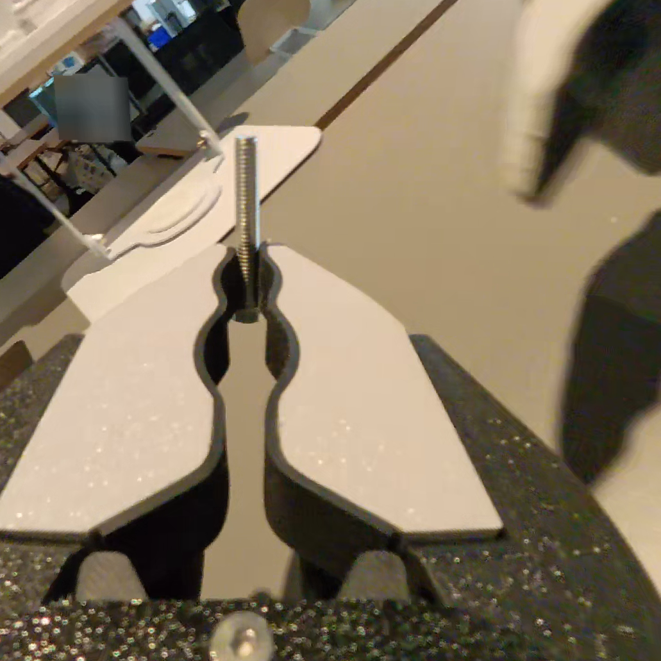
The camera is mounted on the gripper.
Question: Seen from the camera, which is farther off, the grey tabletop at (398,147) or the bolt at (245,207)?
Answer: The grey tabletop is farther.

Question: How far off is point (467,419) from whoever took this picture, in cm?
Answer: Maybe 8.6 centimetres.

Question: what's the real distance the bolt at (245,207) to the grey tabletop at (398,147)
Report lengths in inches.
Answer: ~9.4 inches

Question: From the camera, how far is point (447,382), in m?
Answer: Maybe 0.093 metres.

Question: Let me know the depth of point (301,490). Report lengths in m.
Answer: Close to 0.071 metres.

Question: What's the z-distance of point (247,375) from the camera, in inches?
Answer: Roughly 9.9 inches from the viewpoint.

